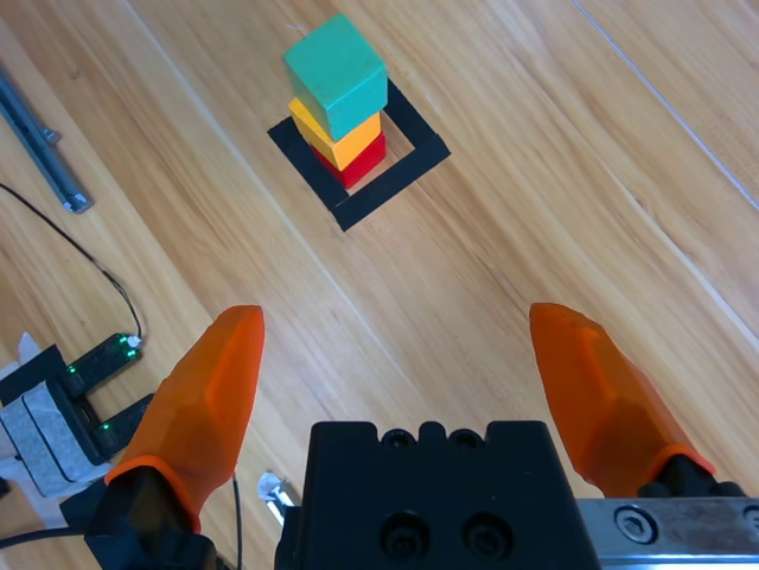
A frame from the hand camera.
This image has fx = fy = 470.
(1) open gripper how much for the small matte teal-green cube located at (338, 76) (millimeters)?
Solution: The small matte teal-green cube located at (338, 76): about 47 mm.
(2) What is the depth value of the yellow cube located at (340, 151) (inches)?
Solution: It's roughly 11.5 in from the lens.
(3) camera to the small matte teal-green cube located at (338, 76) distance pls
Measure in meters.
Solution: The depth is 0.238 m.
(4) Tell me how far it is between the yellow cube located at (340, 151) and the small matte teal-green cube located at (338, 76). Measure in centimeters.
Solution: Around 5.8 cm.
